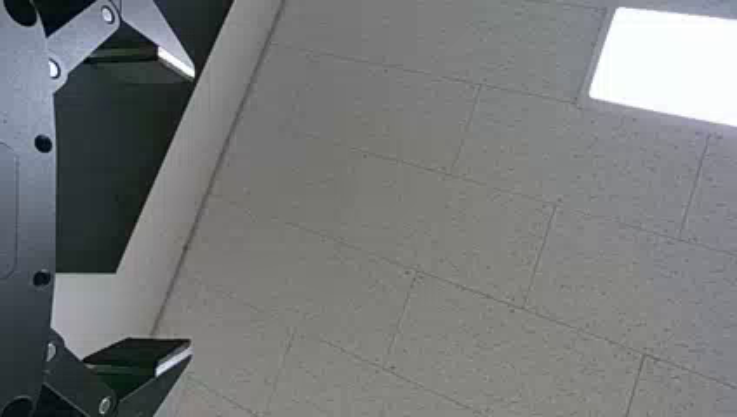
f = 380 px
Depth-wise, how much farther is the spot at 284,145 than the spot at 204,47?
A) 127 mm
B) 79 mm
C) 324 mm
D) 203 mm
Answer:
D
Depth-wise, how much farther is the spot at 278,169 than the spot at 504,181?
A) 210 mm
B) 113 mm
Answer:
A
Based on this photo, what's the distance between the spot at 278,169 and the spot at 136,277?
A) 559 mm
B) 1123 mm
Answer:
A
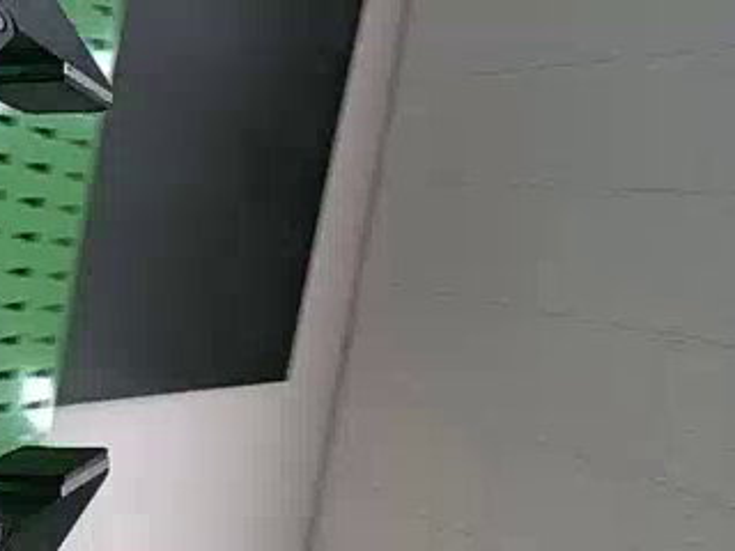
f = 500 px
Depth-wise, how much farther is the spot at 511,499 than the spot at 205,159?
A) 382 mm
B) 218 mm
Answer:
B
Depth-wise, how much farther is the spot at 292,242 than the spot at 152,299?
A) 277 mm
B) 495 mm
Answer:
A
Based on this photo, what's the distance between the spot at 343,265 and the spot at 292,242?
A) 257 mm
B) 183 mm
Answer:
A
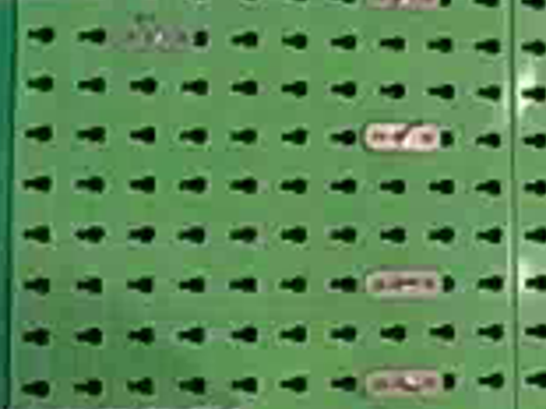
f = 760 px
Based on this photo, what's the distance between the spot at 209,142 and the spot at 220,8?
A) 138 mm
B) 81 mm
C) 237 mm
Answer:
A
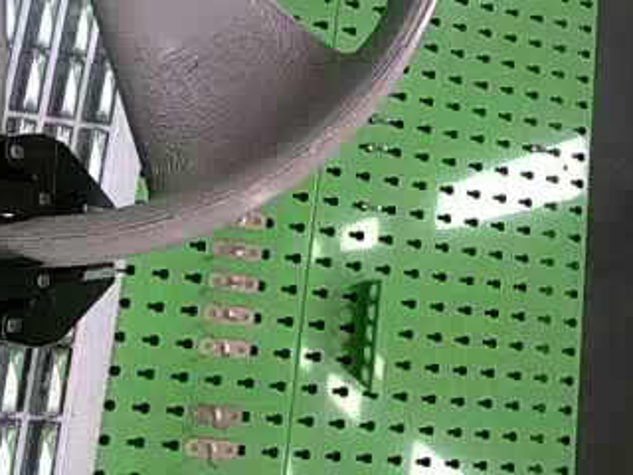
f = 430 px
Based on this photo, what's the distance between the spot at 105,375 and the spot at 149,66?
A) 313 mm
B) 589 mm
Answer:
B
